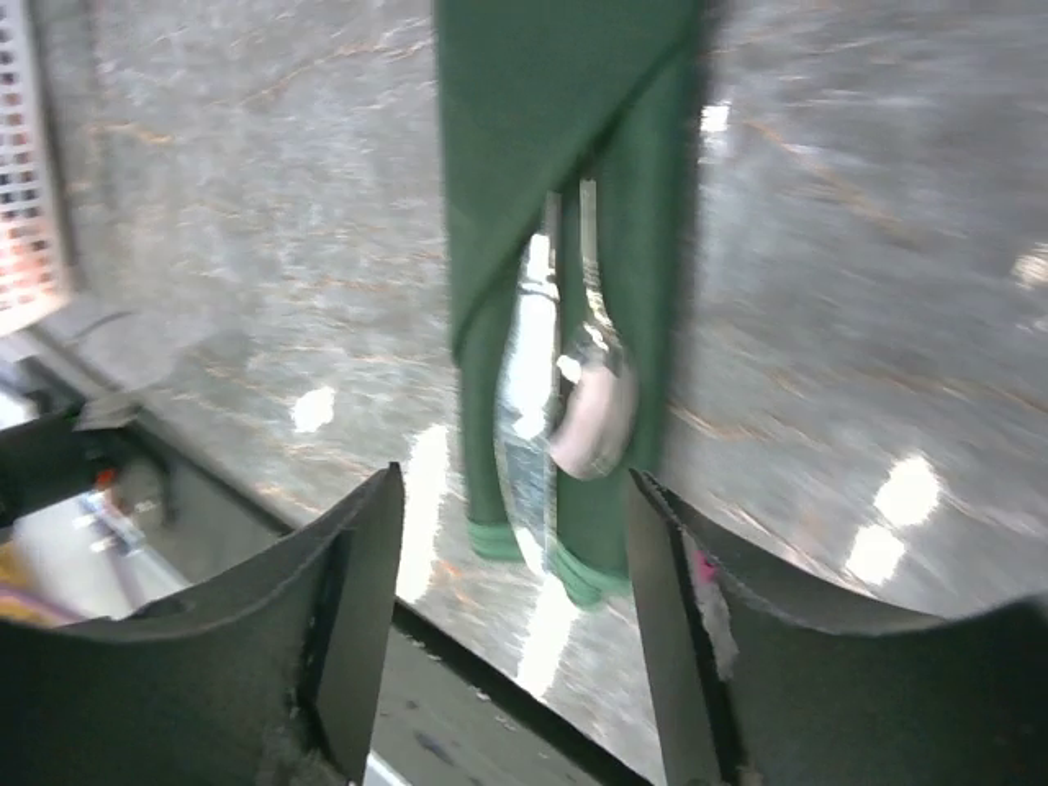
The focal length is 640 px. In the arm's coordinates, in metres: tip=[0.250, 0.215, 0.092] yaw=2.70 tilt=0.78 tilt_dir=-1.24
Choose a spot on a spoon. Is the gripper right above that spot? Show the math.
Spoon: at (587, 446)
Where the gripper would land: (624, 407)
Gap right in the image ~ -0.010 m
Gap up in the image ~ -0.014 m
Image right, in the arm's axes = (cos(yaw), sin(yaw)) = (cos(2.70), sin(2.70)) = (-0.904, 0.427)
Image up, in the arm's axes = (-sin(yaw), cos(yaw)) = (-0.427, -0.904)
Move = gap right * image right + gap up * image up = -0.010 * (-0.904, 0.427) + (-0.014) * (-0.427, -0.904) = (0.015, 0.008) m
Goal = tip + move = (0.250, 0.215) + (0.015, 0.008) = (0.265, 0.223) m
Length of the move = sqrt(0.015**2 + 0.008**2) = 0.017 m
Lined up (within 0.02 m)? 0.017 < 0.02, so yes
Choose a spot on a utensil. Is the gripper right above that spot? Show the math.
Utensil: at (529, 380)
Where the gripper would land: (624, 407)
Gap right in the image ~ -0.037 m
Gap up in the image ~ 0.001 m
Image right, in the arm's axes = (cos(yaw), sin(yaw)) = (cos(2.70), sin(2.70)) = (-0.904, 0.427)
Image up, in the arm's axes = (-sin(yaw), cos(yaw)) = (-0.427, -0.904)
Move = gap right * image right + gap up * image up = -0.037 * (-0.904, 0.427) + 0.001 * (-0.427, -0.904) = (0.033, -0.017) m
Goal = tip + move = (0.250, 0.215) + (0.033, -0.017) = (0.283, 0.198) m
Length of the move = sqrt(0.033**2 + (-0.017)**2) = 0.037 m
Lined up (within 0.02 m)? 0.037 >= 0.02, so no
